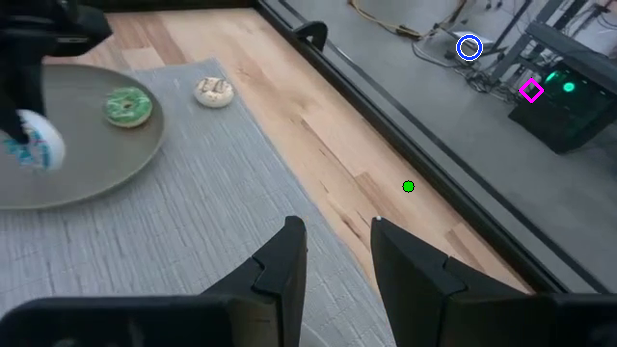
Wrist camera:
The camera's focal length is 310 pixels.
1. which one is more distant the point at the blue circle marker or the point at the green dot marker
The point at the blue circle marker.
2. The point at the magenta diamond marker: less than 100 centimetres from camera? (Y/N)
N.
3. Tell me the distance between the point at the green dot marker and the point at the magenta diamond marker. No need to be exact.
256 centimetres.
